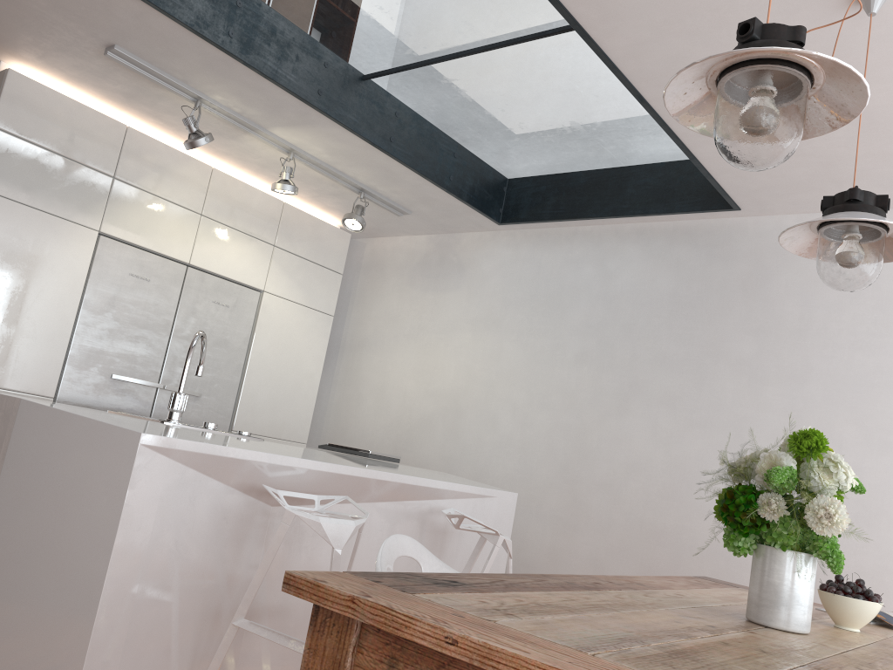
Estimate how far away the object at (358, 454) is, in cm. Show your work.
Opposite edges: (319, 445), (400, 460)
Real size ≈ 42.8 cm
Apparent size = √((400 − 319)² + (460 − 445)²) = 82 px
Focal length ≈ 770 px
Depth = focal length × real size ÷ apparent size = 770 × 42.8 ÷ 82 = 401.9 cm
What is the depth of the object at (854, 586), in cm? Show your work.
Opposite edges: (820, 584), (881, 597)
Real size ≈ 15.6 cm
Apparent size = √((881 − 820)² + (597 − 584)²) = 62 px
Depth = focal length × real size ÷ apparent size = 770 × 15.6 ÷ 62 = 193.7 cm
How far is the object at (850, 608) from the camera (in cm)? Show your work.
Opposite edges: (817, 591), (882, 606)
Real size ≈ 16.3 cm
Apparent size = √((882 − 817)² + (606 − 591)²) = 67 px
Depth = focal length × real size ÷ apparent size = 770 × 16.3 ÷ 67 = 187.3 cm
